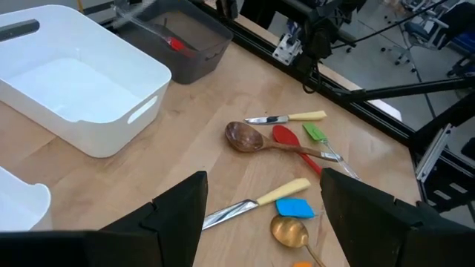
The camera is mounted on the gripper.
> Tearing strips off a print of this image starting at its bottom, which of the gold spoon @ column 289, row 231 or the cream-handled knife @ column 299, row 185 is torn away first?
the gold spoon
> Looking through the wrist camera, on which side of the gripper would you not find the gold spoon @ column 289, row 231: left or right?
left
